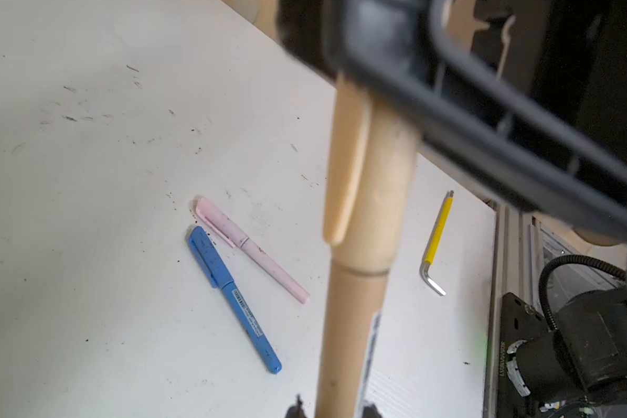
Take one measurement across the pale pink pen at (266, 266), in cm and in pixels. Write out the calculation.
Real size ≈ 14.0 cm
Edge pixels: (193, 201), (307, 302)
Size in pixels = √((307 - 193)² + (302 - 201)²) = 152 px
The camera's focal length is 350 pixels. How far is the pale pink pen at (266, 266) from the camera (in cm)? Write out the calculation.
Distance from the camera = focal length · real size / size in pixels = 350 · 14.0 / 152 = 32.2 cm
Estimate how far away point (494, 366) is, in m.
0.400
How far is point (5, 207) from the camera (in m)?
0.264
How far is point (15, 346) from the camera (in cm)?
22.5
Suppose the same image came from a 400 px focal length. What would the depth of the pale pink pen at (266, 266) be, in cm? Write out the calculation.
Distance from the camera = focal length · real size / size in pixels = 400 · 14.0 / 152 = 36.8 cm
